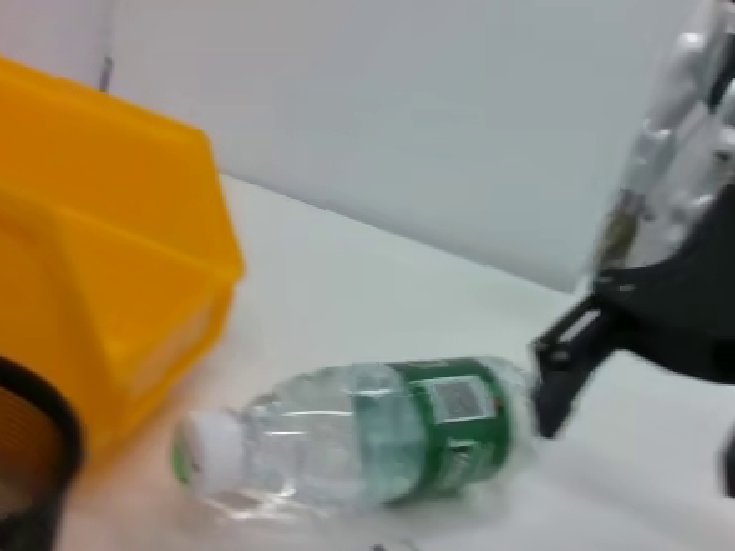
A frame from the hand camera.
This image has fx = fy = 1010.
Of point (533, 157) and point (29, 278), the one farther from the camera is point (533, 157).
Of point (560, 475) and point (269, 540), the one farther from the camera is point (560, 475).
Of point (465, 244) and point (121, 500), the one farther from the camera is point (465, 244).
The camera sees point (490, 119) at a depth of 29.9 inches.
